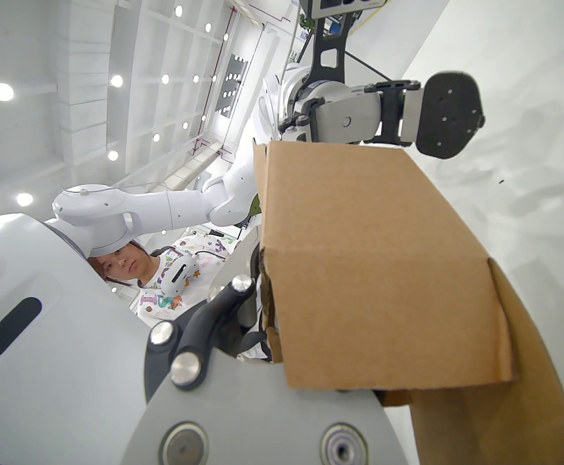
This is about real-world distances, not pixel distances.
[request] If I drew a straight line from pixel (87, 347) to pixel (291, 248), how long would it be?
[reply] 33.7 centimetres
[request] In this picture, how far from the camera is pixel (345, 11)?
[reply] 15.1 centimetres
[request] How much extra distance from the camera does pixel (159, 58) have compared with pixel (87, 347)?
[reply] 414.6 centimetres
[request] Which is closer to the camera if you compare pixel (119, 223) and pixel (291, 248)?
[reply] pixel (291, 248)
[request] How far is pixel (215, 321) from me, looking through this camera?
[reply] 7.0 centimetres
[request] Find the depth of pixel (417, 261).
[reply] 6.7 centimetres
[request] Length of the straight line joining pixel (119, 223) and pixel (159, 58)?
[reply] 580.0 centimetres
